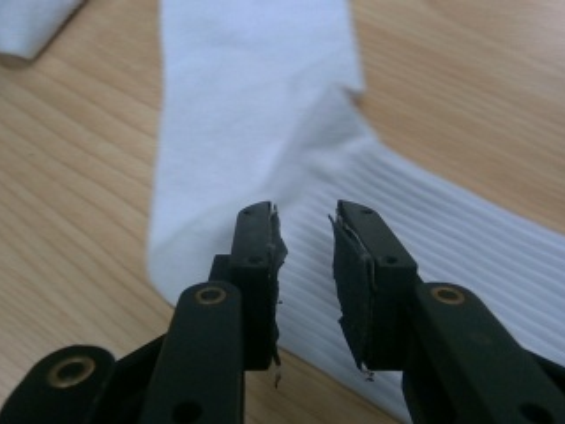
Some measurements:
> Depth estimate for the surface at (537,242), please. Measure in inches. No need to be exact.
Roughly 5 inches from the viewpoint.
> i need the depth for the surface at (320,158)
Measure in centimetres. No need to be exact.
It's about 14 centimetres away.
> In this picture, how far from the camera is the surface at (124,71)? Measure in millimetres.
Maybe 169 millimetres.
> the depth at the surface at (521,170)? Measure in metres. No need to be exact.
I'd estimate 0.13 metres.
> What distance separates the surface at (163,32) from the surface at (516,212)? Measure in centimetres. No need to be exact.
Around 16 centimetres.
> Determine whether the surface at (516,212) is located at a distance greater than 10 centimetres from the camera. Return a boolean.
True
